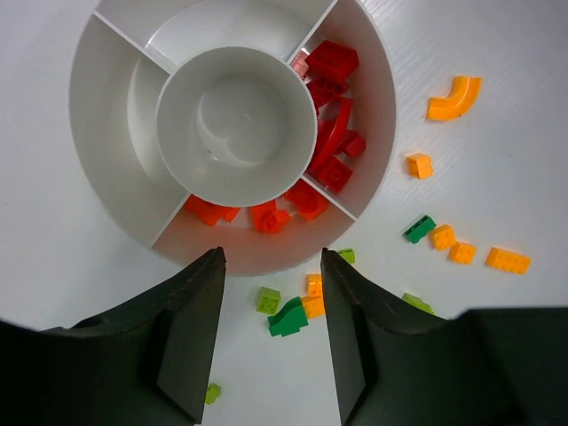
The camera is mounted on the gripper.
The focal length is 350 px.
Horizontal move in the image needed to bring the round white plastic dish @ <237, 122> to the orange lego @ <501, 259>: right.
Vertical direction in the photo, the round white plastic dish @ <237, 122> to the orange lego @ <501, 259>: down.
